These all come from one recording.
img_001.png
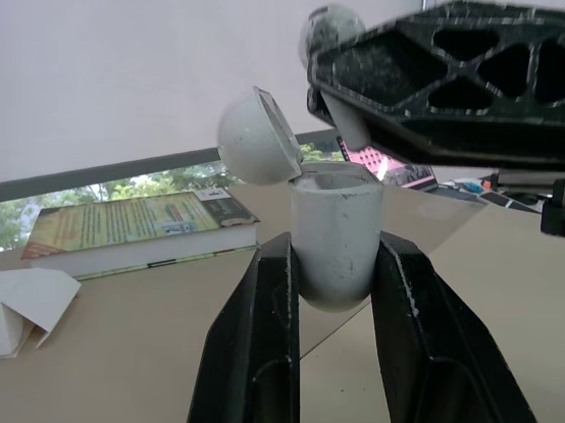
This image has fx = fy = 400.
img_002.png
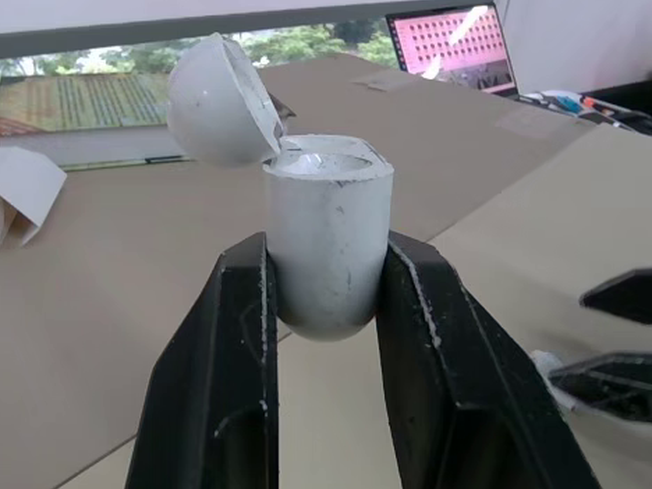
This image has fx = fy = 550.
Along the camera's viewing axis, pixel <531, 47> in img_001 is 0.063 metres out.
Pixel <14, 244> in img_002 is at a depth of 0.272 metres.
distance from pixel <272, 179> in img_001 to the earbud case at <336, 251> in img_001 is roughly 0.019 metres
